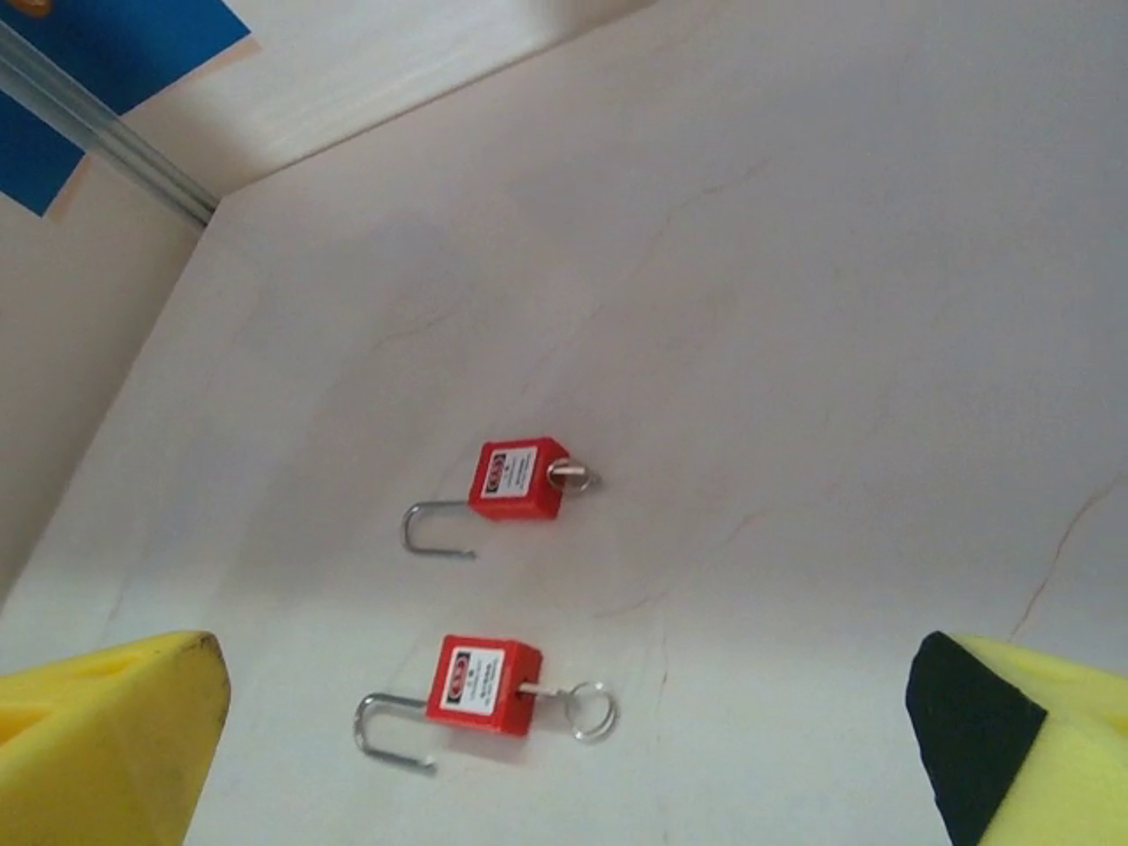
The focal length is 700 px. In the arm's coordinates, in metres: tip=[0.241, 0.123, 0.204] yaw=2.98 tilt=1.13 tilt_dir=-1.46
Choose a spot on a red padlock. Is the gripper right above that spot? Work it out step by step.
Red padlock: at (522, 476)
Going straight down, the gripper lands at: (844, 800)
Gap right in the image ~ -0.121 m
Gap up in the image ~ 0.148 m
Image right, in the arm's axes = (cos(yaw), sin(yaw)) = (cos(2.98), sin(2.98)) = (-0.987, 0.161)
Image up, in the arm's axes = (-sin(yaw), cos(yaw)) = (-0.161, -0.987)
Move = gap right * image right + gap up * image up = -0.121 * (-0.987, 0.161) + 0.148 * (-0.161, -0.987) = (0.096, -0.166) m
New position = tip + move = (0.241, 0.123) + (0.096, -0.166) = (0.337, -0.043) m
Length of the move = sqrt(0.096**2 + (-0.166)**2) = 0.192 m
Lined up (within 0.02 m)? 0.192 >= 0.02, so no
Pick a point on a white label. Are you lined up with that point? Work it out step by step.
White label: at (476, 668)
Going straight down, the gripper lands at: (844, 800)
Gap right in the image ~ -0.144 m
Gap up in the image ~ 0.058 m
Image right, in the arm's axes = (cos(yaw), sin(yaw)) = (cos(2.98), sin(2.98)) = (-0.987, 0.161)
Image up, in the arm's axes = (-sin(yaw), cos(yaw)) = (-0.161, -0.987)
Move = gap right * image right + gap up * image up = -0.144 * (-0.987, 0.161) + 0.058 * (-0.161, -0.987) = (0.133, -0.080) m
New position = tip + move = (0.241, 0.123) + (0.133, -0.080) = (0.374, 0.043) m
Length of the move = sqrt(0.133**2 + (-0.080)**2) = 0.155 m
Lined up (within 0.02 m)? 0.155 >= 0.02, so no
